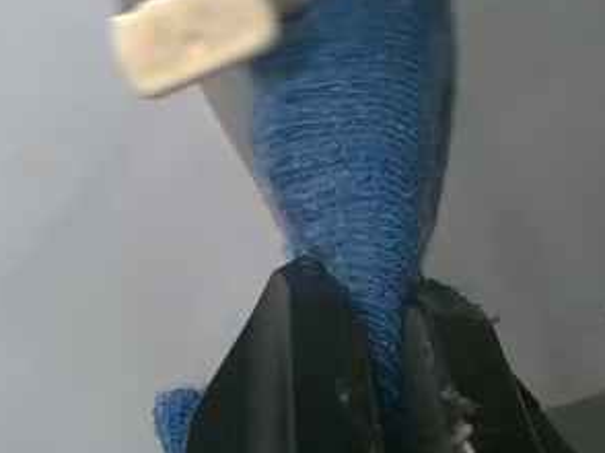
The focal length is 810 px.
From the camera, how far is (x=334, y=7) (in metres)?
0.12

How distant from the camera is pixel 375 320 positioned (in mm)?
84

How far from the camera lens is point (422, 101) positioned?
10.8 cm

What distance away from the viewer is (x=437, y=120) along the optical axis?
112 mm

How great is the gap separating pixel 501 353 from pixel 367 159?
0.03 meters

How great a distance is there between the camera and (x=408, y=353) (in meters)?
0.08

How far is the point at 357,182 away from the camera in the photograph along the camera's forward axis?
9.7cm

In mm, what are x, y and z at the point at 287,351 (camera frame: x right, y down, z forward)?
(-1, 11, 72)

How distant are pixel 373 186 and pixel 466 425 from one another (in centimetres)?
3.7

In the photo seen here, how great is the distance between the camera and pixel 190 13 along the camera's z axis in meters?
0.12

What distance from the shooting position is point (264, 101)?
0.11 meters

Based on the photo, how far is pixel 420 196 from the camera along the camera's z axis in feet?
0.33

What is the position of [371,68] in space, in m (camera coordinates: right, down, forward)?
(0.009, -0.021, 0.108)

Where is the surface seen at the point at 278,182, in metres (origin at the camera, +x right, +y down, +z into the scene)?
(-0.003, -0.005, 0.101)
